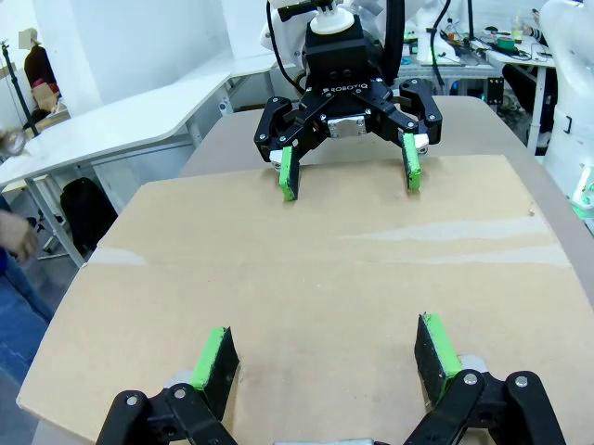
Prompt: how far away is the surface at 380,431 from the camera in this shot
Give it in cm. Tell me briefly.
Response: Depth: 11.3 centimetres.

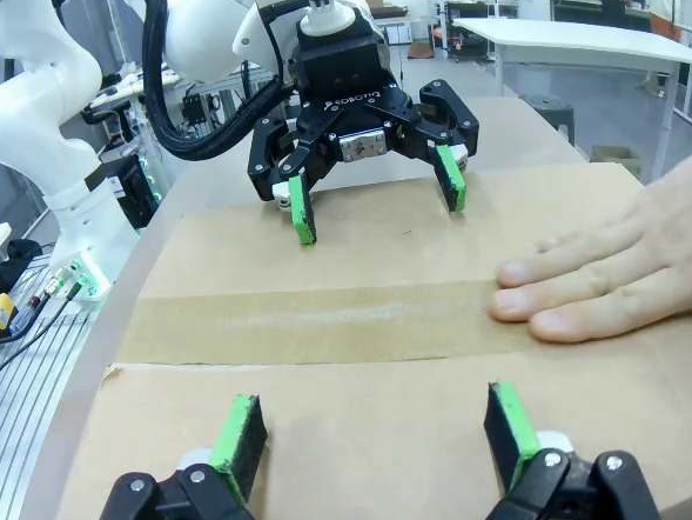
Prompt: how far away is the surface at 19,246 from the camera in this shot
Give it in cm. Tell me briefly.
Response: Depth: 111.0 centimetres.

